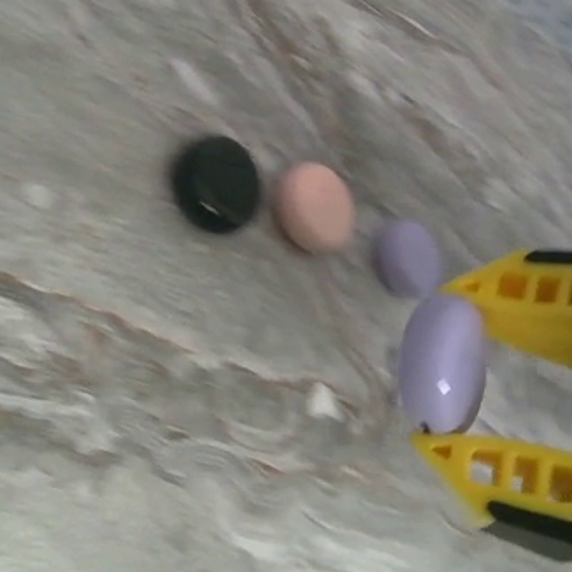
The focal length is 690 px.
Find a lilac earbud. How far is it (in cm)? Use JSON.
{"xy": [441, 367], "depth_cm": 21.8}
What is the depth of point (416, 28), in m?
0.55
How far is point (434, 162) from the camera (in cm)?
50.6
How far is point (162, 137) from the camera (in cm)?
33.0
